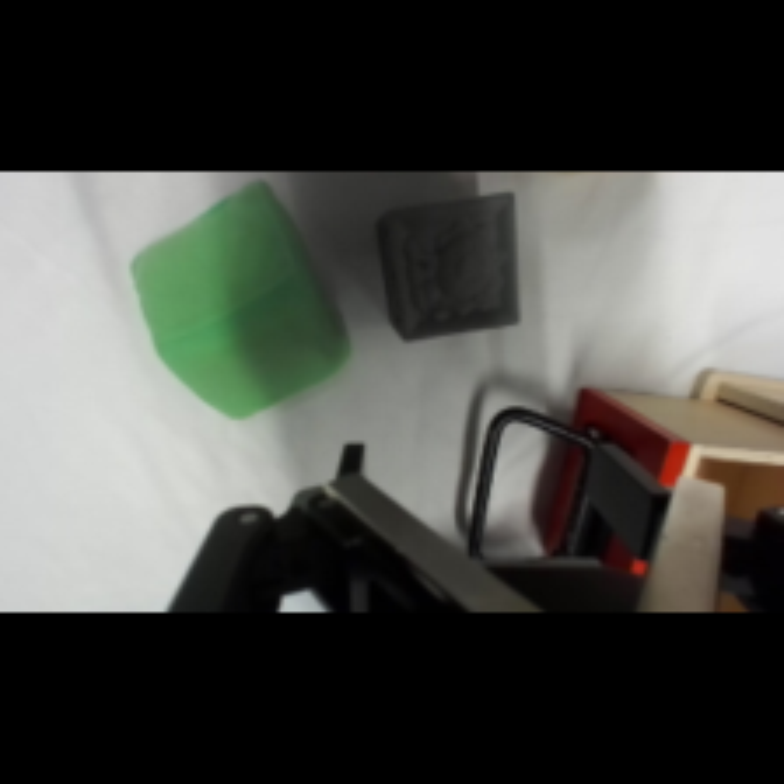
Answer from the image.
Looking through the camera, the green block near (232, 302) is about 19.1 centimetres away.
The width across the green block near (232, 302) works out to 7.5 centimetres.
